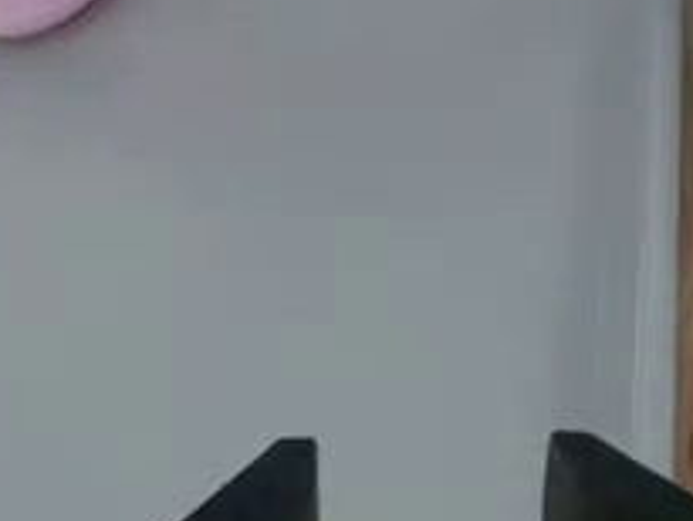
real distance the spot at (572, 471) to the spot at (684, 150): 0.25 meters
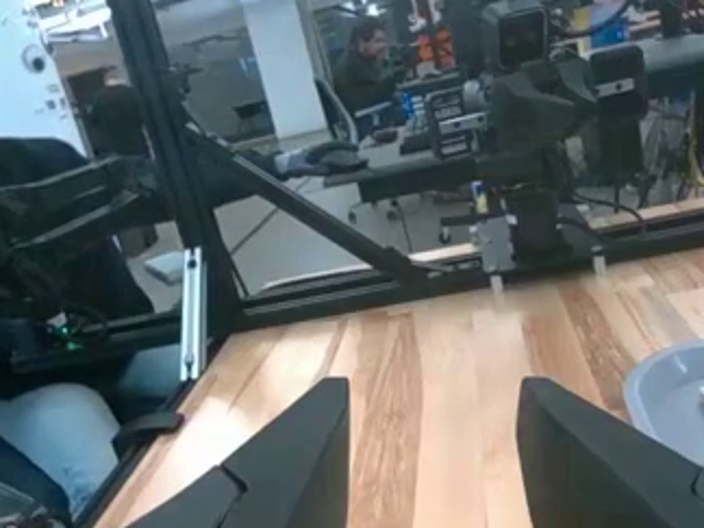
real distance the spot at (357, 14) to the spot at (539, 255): 4.16 meters
